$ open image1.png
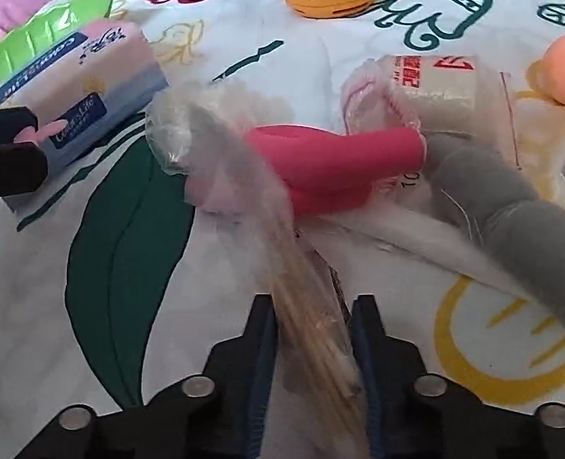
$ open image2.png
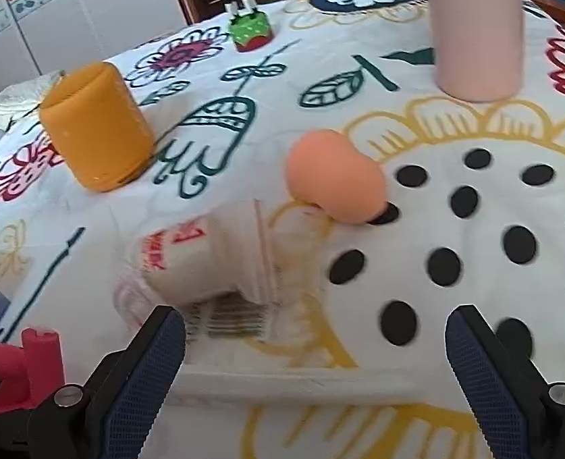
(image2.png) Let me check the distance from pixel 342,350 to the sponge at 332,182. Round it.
8 cm
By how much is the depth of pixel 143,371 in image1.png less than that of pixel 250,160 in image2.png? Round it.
13 cm
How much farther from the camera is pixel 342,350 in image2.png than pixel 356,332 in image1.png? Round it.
6 cm
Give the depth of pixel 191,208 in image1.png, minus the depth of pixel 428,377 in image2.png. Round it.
4 cm
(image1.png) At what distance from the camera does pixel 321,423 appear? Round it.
11 cm
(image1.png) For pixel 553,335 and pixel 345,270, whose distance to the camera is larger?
pixel 345,270
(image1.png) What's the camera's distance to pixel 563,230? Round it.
9 cm
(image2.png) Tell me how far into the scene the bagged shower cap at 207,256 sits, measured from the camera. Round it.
17 cm
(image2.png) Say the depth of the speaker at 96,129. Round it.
26 cm
